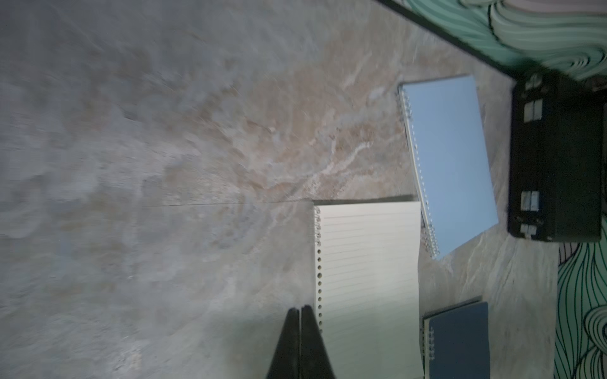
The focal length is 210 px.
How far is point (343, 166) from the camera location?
28.1 centimetres

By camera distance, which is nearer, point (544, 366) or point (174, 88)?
point (174, 88)

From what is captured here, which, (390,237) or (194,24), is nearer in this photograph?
(194,24)

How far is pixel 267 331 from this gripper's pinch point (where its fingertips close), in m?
0.186

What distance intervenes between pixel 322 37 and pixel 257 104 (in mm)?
123

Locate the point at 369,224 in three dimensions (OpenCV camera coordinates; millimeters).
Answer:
(96, 42, 294)

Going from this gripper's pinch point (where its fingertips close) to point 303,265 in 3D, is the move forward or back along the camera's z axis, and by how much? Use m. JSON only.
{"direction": "forward", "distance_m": 0.166}

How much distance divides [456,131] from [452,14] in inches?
7.12

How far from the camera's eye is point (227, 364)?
0.760ft

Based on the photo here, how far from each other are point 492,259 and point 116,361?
1.847 ft

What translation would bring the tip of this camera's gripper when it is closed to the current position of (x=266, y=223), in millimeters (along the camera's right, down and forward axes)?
(-39, -17, 150)

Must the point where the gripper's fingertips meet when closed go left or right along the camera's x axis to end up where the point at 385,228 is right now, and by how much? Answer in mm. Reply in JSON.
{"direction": "right", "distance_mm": 122}

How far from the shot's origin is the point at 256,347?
0.242 meters

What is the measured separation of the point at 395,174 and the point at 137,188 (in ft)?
1.035

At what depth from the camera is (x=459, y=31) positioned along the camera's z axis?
36.0 cm

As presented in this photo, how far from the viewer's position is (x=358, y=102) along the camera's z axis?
289mm

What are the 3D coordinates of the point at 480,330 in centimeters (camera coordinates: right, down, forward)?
(32.0, 22.9, 37.5)

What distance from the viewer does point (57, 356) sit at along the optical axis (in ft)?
0.603

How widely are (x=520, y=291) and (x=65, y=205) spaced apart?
0.710 metres

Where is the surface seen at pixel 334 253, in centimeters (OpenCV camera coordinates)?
(4.4, 7.4, 27.5)

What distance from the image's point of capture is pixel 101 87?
0.195 meters

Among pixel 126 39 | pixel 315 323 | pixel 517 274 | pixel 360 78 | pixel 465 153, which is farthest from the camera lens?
pixel 517 274

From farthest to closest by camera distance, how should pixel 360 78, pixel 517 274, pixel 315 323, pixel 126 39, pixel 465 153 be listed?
pixel 517 274, pixel 465 153, pixel 360 78, pixel 126 39, pixel 315 323

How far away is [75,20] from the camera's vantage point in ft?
0.618

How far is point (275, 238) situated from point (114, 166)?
6.68 inches

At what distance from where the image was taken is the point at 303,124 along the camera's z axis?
0.857 feet
